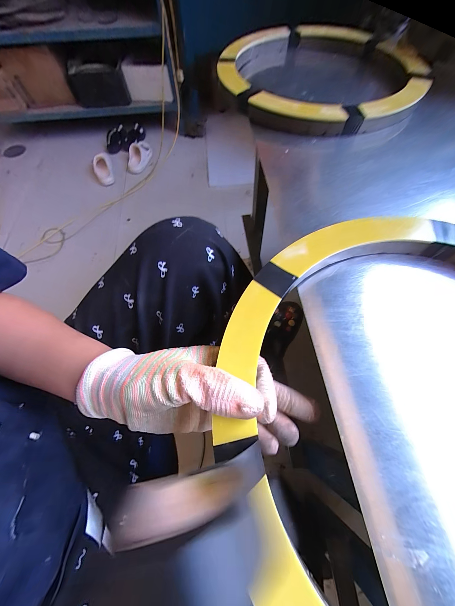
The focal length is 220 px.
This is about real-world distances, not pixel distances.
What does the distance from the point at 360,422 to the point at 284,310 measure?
1.562ft

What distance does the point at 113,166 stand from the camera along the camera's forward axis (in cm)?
138.8

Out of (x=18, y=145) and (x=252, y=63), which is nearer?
(x=252, y=63)

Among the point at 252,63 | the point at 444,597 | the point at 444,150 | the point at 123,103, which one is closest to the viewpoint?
the point at 444,597

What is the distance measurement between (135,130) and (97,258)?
0.937 meters

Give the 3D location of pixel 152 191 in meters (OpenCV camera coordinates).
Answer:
(-0.449, -0.666, 1.342)

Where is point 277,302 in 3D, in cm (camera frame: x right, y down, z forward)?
(4.3, -0.1, 19.0)

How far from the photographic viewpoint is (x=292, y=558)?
12.3 cm

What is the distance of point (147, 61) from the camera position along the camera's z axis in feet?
3.762

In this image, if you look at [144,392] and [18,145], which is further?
[18,145]

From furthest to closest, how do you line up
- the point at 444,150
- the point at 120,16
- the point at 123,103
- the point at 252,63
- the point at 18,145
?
the point at 18,145 → the point at 123,103 → the point at 120,16 → the point at 252,63 → the point at 444,150

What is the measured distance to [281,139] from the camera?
0.356 metres

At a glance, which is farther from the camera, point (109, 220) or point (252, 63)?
point (109, 220)

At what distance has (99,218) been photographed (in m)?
1.229

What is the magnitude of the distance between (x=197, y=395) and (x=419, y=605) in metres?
0.177

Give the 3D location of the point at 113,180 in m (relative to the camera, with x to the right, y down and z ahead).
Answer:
(-0.691, -0.748, 1.361)

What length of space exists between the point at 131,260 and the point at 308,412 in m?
0.231

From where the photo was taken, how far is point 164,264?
237mm

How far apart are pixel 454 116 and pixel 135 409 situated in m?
0.600

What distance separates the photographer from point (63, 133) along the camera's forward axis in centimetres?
143.3

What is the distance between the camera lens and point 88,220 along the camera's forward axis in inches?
48.46

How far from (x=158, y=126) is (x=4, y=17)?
736 millimetres

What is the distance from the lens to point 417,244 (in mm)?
221
